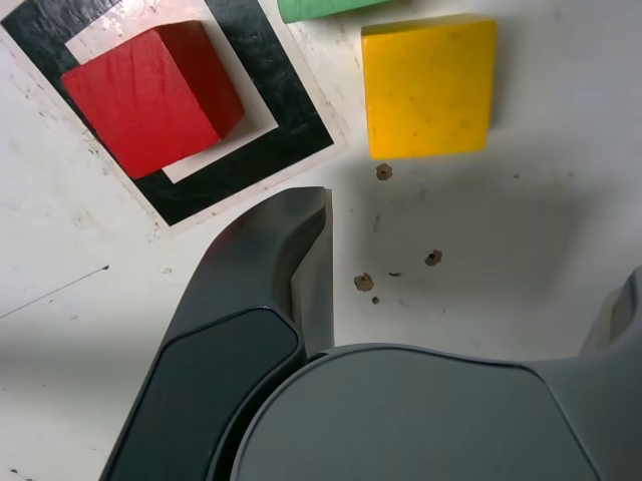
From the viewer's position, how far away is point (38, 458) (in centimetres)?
36.9

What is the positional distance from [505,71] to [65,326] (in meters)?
0.298

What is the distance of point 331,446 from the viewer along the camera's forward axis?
0.053 metres

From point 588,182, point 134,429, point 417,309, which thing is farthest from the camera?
point 417,309

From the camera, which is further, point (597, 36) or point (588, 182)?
point (588, 182)

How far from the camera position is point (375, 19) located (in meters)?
0.150

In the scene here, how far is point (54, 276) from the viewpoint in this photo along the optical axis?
0.240m

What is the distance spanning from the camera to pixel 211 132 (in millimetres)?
145

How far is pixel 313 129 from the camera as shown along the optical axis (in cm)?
17.6

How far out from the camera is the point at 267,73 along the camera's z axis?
16.4 cm

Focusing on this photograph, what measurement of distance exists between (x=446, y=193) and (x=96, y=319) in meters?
0.232

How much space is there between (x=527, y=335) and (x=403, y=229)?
0.107 meters

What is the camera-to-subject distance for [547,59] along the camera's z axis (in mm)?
152

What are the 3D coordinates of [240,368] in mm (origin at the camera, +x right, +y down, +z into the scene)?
(-13, 22, 67)

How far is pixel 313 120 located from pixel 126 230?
0.122m

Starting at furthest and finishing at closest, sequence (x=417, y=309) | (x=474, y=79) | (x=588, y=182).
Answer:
(x=417, y=309) → (x=588, y=182) → (x=474, y=79)

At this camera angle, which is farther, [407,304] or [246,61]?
[407,304]

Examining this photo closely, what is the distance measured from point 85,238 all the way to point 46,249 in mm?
28

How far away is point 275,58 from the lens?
161 mm

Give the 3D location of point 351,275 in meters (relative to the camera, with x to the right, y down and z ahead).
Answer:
(0.019, 0.019, 0.219)

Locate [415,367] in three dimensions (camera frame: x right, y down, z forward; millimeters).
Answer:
(15, 20, 61)

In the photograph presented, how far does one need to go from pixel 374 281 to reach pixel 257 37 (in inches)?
5.30

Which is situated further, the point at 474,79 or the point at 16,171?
the point at 16,171
